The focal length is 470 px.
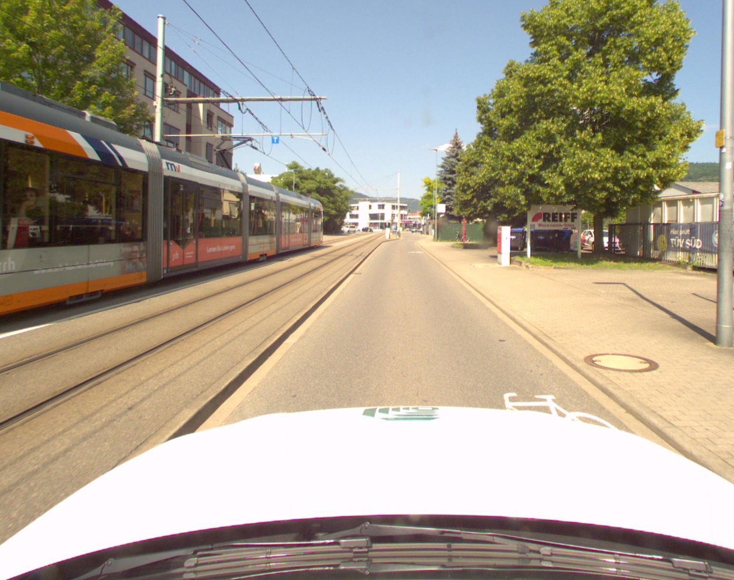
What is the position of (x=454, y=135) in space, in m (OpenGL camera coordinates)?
(10.48, 17.93, -53.24)

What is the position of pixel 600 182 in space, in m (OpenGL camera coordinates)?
(7.87, 3.52, -14.97)

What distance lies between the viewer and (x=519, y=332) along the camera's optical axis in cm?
697

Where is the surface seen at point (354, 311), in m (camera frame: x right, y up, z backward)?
(-0.19, -0.37, -8.88)

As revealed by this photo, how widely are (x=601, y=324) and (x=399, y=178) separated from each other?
66.1 metres

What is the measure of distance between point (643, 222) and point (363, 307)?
15.9m

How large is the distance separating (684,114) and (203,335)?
2059 centimetres

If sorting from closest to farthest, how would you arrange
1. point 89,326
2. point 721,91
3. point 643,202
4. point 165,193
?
point 721,91 < point 89,326 < point 165,193 < point 643,202

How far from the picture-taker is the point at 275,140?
19.0 metres

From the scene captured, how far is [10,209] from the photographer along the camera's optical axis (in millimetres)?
6679

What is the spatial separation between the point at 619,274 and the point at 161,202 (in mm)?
12947

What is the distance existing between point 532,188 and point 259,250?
35.1ft

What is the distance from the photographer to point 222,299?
9.18m

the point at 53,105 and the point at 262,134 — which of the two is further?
the point at 262,134

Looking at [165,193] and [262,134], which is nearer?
[165,193]

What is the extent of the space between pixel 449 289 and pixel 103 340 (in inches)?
307

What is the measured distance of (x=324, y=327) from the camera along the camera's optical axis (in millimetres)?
7480

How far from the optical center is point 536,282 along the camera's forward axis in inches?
483

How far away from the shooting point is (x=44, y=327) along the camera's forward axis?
658cm

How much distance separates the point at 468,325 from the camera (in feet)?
24.2

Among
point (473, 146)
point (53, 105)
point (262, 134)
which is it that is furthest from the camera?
point (473, 146)

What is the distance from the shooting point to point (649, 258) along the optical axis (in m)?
18.3

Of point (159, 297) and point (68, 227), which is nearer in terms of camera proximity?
point (68, 227)
